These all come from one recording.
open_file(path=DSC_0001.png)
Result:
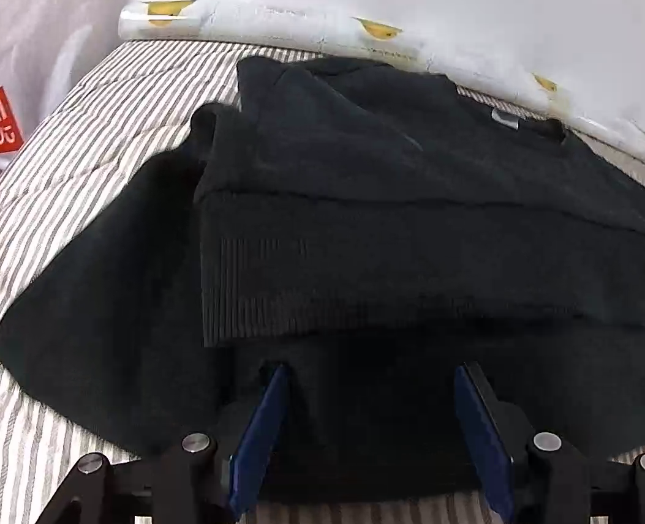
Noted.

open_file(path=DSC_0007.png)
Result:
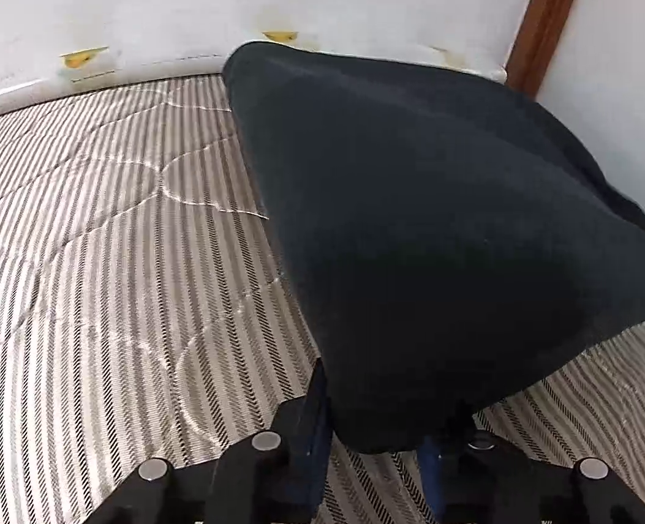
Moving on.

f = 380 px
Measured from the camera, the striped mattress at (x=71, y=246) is 7.0 in away.
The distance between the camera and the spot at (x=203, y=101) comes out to 12.4 in.
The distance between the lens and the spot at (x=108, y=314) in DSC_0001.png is 4.8 in.
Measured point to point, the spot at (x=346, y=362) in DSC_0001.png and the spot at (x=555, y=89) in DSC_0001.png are 20.0 in apart.
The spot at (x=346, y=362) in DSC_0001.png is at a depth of 4.9 in.
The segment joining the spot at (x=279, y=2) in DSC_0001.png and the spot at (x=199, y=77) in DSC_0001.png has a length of 6.6 in.
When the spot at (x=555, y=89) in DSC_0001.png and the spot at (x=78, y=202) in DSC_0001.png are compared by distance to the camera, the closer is the spot at (x=78, y=202) in DSC_0001.png.
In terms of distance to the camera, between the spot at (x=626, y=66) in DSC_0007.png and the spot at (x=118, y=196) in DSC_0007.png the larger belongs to the spot at (x=626, y=66) in DSC_0007.png.
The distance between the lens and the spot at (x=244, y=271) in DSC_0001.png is 4.8 in.
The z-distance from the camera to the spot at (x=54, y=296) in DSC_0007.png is 6.1 in.
